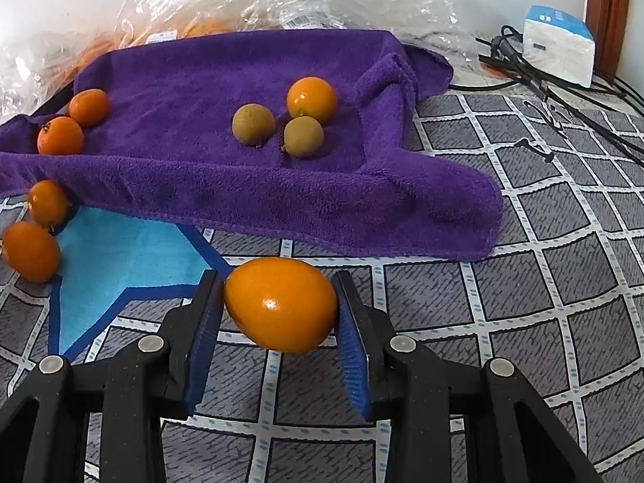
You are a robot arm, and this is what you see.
(1) If the gripper ignored the item closer to the image's bottom edge, which of the small orange fruit near [280, 301] or the smooth oval kumquat-like orange fruit near [311, 95] would it pick?
Solution: the smooth oval kumquat-like orange fruit
(2) If a function returns true when its first argument is nearer the camera, does `check(the small orange fruit near [280, 301], the smooth oval kumquat-like orange fruit near [311, 95])` return true?
Solution: yes
